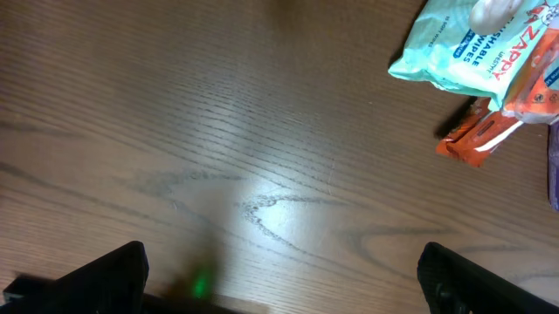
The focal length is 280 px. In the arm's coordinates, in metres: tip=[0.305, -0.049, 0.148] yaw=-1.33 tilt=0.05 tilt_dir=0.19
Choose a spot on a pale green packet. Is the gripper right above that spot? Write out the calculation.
Pale green packet: at (468, 62)
Spot straight below the gripper: (280, 121)
Error right in the image ≈ 0.126 m
Error up in the image ≈ 0.055 m
Image right, in the arm's axes = (cos(yaw), sin(yaw)) = (cos(-1.33), sin(-1.33)) = (0.238, -0.971)
Image up, in the arm's axes = (-sin(yaw), cos(yaw)) = (0.971, 0.238)
Move = error right × image right + error up × image up = 0.126 × (0.238, -0.971) + 0.055 × (0.971, 0.238) = (0.083, -0.109) m
Goal = tip + move = (0.305, -0.049) + (0.083, -0.109) = (0.388, -0.158) m
Length of the move = √(0.083² + (-0.109)²) = 0.137 m
Lined up (within 0.02 m)? 0.137 ≥ 0.02, so no
